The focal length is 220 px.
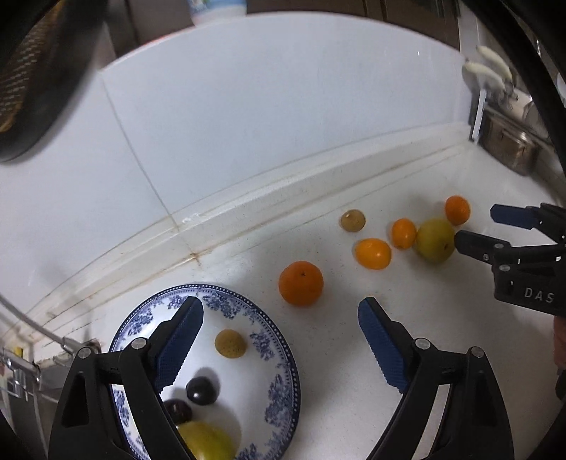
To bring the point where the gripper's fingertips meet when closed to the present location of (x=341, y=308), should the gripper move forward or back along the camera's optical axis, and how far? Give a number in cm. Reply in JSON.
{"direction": "forward", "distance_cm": 5.7}

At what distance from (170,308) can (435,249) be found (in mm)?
281

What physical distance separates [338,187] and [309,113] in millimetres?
115

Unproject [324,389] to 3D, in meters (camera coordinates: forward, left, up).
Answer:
(0.142, -0.035, -0.120)

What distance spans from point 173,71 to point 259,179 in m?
0.157

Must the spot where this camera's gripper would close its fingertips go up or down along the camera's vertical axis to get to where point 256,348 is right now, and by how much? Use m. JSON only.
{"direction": "down", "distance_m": 0.057}

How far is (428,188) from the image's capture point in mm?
276

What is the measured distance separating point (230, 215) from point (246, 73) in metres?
0.159

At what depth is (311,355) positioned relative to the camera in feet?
0.539

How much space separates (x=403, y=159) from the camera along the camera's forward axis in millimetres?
312

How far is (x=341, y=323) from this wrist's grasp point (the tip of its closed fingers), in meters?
0.082

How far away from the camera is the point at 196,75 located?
0.142 metres

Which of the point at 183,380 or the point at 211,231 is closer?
the point at 183,380

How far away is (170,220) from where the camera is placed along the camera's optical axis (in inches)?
9.07

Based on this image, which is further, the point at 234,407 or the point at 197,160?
the point at 197,160

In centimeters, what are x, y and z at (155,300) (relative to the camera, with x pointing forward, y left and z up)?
(21.0, 14.2, -6.8)

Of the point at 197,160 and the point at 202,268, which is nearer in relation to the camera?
the point at 197,160

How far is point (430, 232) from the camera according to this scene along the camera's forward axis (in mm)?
178

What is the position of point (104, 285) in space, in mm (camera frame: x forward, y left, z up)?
(219, 240, -62)

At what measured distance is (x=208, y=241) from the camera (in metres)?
0.257

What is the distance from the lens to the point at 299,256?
0.773ft

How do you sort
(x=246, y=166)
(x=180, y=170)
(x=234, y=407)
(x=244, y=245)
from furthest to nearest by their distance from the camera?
(x=244, y=245)
(x=246, y=166)
(x=180, y=170)
(x=234, y=407)

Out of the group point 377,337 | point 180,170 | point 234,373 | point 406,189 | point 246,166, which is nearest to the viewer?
point 377,337

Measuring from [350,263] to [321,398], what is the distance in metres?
0.135

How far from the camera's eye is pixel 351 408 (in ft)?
0.415

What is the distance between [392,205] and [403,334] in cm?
23.1

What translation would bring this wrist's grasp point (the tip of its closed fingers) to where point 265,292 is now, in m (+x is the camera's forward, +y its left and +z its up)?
(0.082, 0.015, -0.018)
